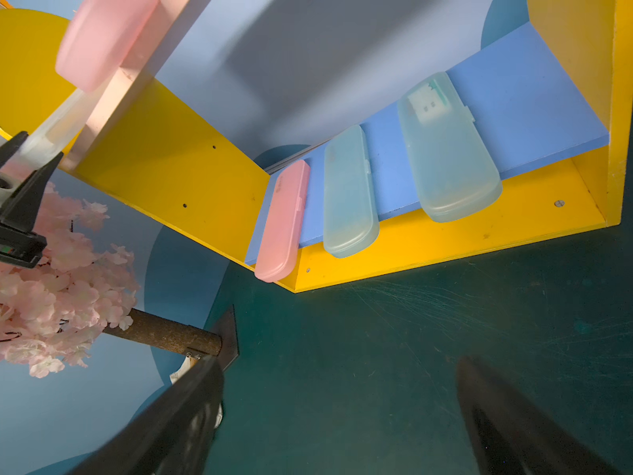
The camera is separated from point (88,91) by 18 centimeters.
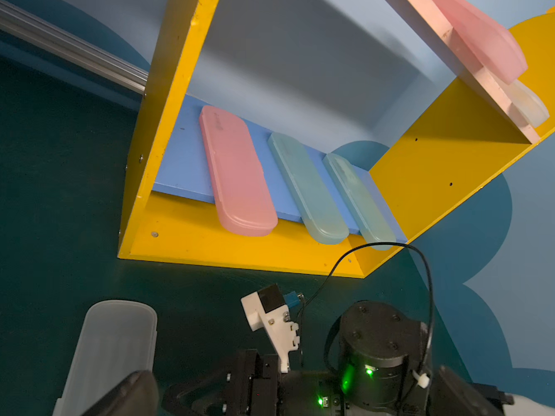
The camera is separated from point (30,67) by 51 centimeters.
